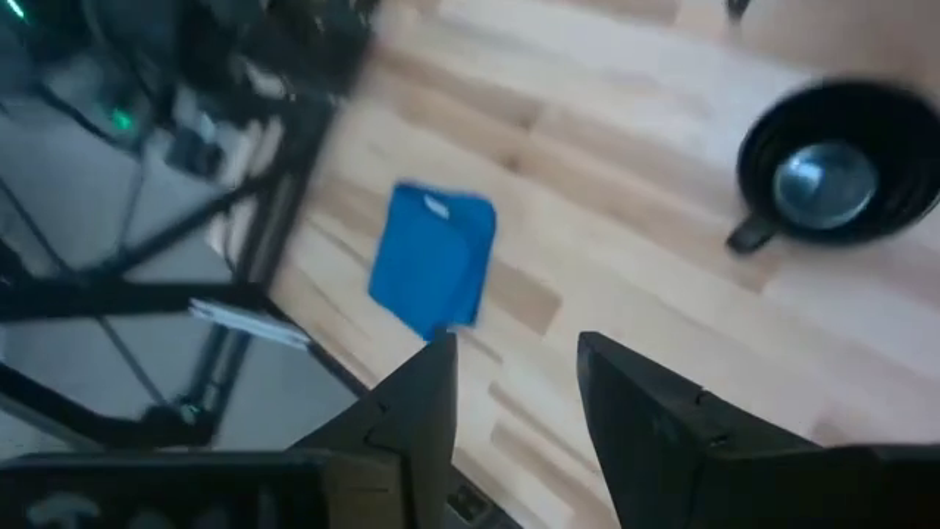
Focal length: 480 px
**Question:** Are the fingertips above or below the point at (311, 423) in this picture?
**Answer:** above

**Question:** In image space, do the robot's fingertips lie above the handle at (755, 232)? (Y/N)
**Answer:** N

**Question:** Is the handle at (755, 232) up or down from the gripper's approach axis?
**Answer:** down

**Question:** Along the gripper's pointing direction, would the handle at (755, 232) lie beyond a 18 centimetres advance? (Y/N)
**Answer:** Y

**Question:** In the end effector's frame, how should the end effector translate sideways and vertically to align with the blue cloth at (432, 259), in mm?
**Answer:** left by 57 millimetres, down by 128 millimetres

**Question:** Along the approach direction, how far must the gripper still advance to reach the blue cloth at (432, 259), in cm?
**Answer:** 42.2 centimetres

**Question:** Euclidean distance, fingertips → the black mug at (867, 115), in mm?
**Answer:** 352 millimetres

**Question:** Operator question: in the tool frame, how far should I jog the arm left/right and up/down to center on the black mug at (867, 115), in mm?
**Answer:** right by 256 millimetres, up by 40 millimetres

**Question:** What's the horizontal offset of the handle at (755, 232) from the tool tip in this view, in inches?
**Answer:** right by 7.6 inches

